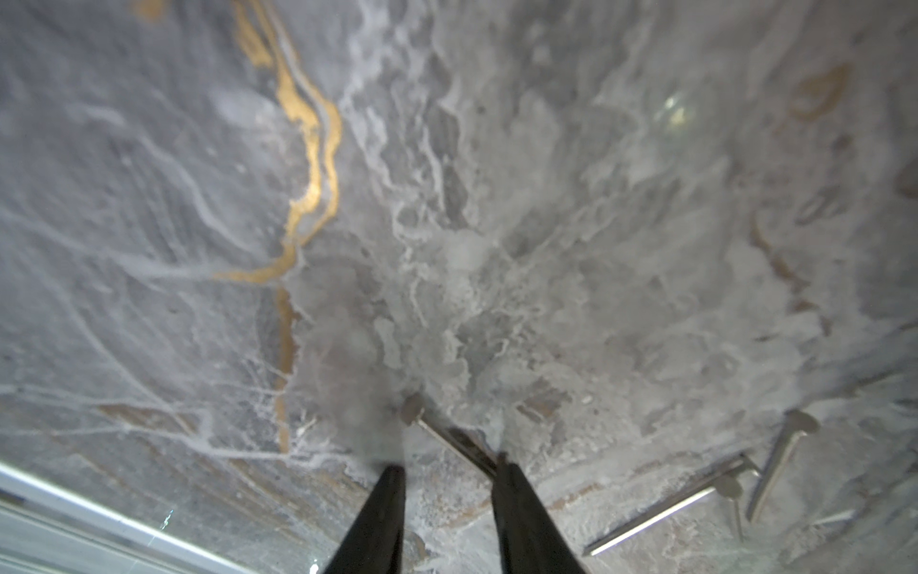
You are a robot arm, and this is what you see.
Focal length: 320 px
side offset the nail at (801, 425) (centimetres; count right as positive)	11.1
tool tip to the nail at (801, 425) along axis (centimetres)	1.0
